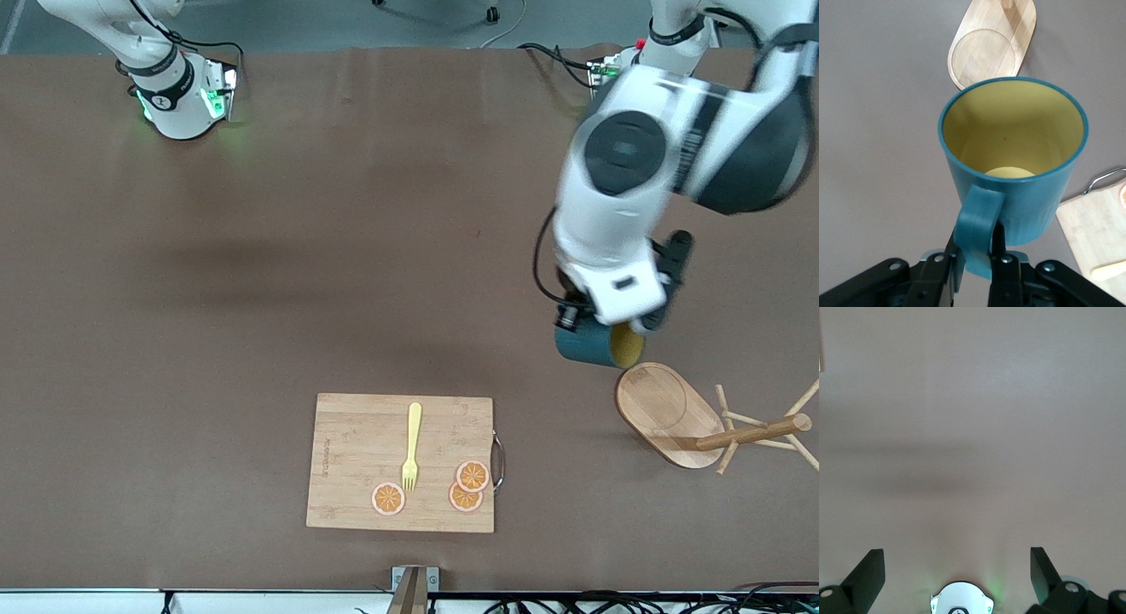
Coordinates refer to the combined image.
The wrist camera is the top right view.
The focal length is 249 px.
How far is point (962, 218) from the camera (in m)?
0.118
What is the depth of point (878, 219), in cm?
50.3
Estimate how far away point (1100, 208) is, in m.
0.454
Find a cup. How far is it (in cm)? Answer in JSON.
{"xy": [1013, 137], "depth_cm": 19.4}
